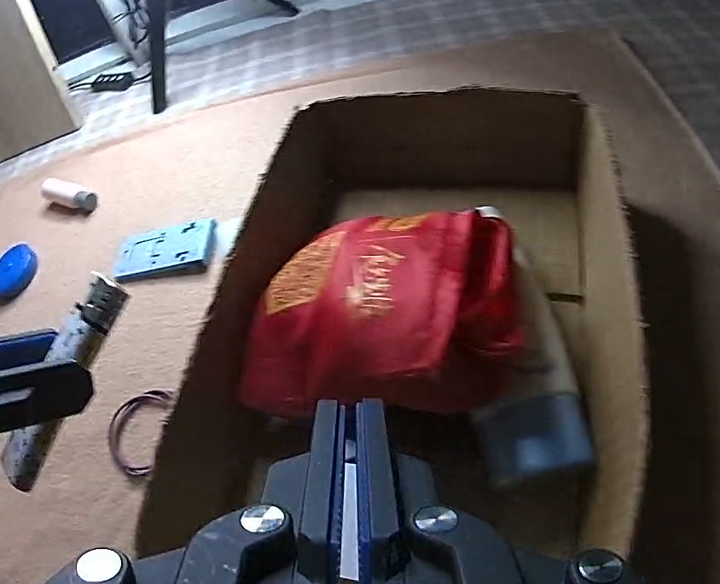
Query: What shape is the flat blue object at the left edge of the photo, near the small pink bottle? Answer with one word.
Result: Round
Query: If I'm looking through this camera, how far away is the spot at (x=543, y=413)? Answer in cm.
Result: Approximately 18.8 cm
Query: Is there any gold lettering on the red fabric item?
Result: Yes, there is gold lettering on the red fabric.
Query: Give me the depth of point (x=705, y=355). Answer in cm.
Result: Approximately 21.6 cm
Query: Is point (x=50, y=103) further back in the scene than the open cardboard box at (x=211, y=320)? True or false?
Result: True
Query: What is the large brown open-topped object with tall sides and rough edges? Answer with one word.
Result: Box
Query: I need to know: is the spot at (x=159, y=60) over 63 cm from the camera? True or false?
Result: False
